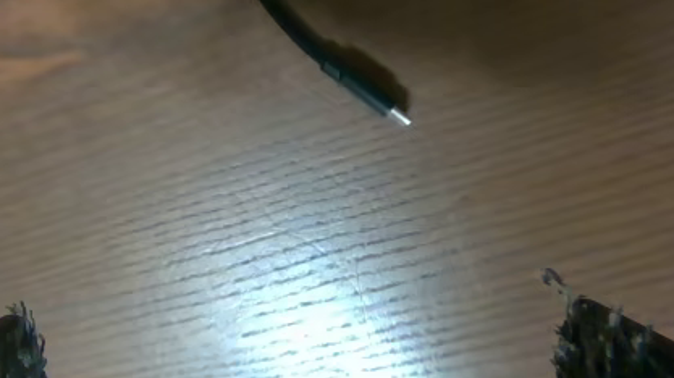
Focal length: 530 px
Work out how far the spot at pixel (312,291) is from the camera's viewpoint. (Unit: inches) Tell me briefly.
Maybe 7.3 in.
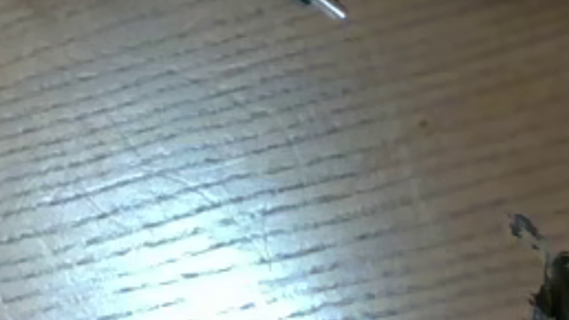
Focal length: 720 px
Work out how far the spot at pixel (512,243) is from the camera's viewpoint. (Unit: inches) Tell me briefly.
Maybe 7.1 in.
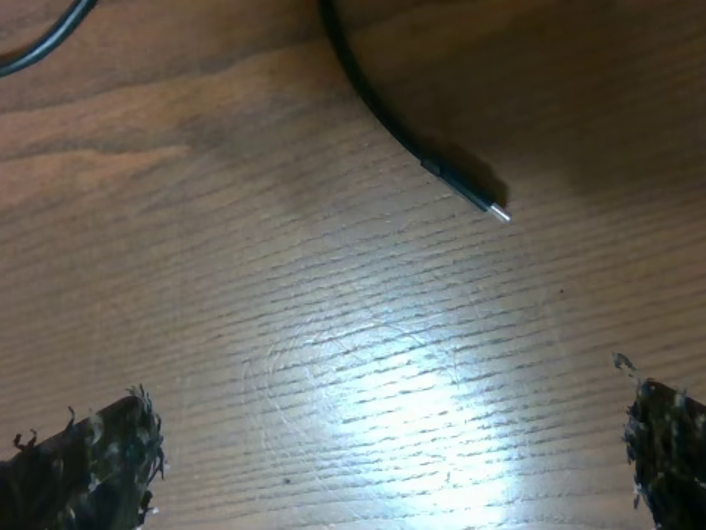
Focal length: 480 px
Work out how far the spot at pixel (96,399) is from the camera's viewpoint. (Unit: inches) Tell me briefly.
Maybe 7.7 in.
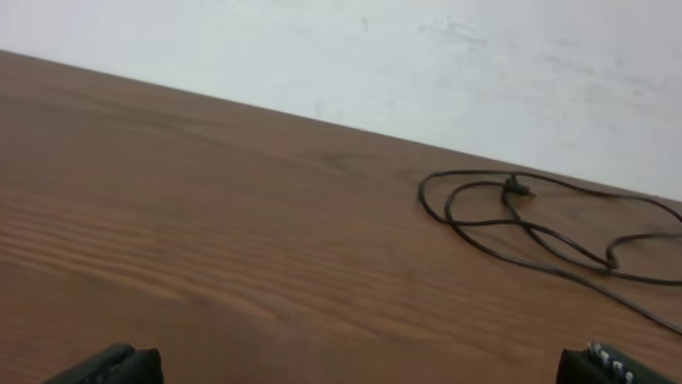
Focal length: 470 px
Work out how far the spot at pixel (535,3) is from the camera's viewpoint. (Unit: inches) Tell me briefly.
Maybe 20.7 in.
